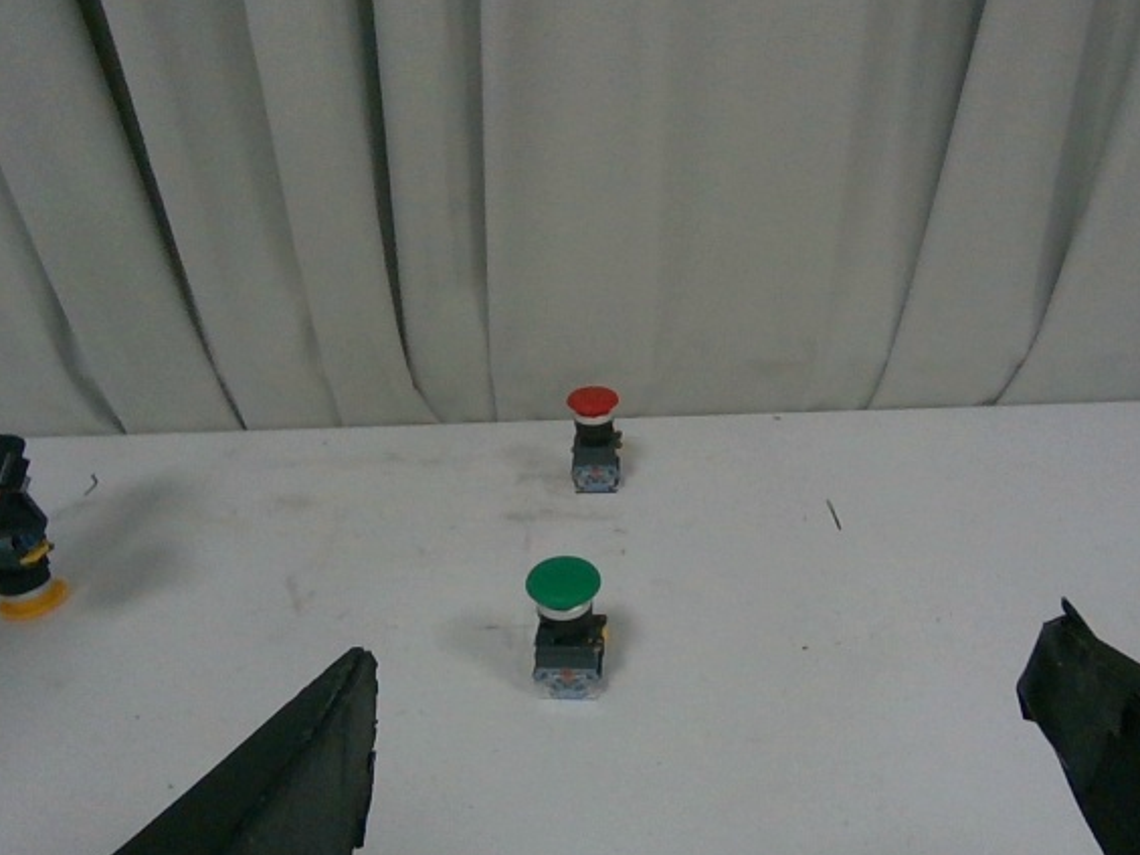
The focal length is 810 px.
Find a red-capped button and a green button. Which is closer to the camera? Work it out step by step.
Red-capped button: pixel (589, 401), depth: about 57.8 cm
Green button: pixel (560, 583), depth: about 40.1 cm
Comparison: 40.1 < 57.8
Answer: green button
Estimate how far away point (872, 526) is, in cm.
56.6
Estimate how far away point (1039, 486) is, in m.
0.60
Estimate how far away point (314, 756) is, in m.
0.08
